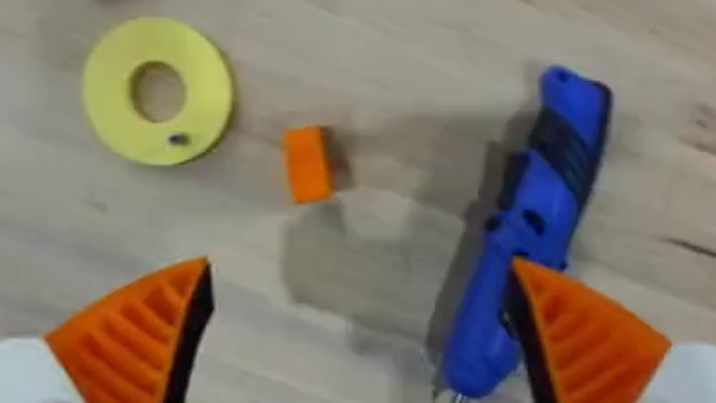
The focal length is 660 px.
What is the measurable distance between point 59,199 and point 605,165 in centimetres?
35.1

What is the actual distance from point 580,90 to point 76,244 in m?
0.33

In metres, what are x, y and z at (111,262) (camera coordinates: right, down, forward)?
(-0.161, 0.040, 0.423)

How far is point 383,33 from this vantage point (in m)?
0.41

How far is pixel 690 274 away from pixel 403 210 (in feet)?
0.64

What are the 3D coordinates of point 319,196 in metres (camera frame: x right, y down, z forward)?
(-0.020, -0.003, 0.334)

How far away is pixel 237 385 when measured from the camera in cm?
43.5

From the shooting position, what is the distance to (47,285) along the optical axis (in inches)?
16.70

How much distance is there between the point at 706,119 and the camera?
1.390ft

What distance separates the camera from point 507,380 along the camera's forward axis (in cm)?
43.9

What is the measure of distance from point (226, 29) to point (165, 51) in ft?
0.13

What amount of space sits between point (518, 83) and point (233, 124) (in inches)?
7.13

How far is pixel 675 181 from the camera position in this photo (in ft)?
1.40

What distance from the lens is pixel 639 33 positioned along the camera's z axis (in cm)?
41.7

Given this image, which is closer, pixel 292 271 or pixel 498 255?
pixel 498 255

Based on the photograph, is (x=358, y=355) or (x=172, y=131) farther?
(x=358, y=355)

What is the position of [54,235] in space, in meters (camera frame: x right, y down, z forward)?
(-0.197, 0.022, 0.421)

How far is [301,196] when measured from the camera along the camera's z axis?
1.100ft

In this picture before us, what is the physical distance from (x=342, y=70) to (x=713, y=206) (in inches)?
10.04

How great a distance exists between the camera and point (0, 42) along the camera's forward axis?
0.41 metres
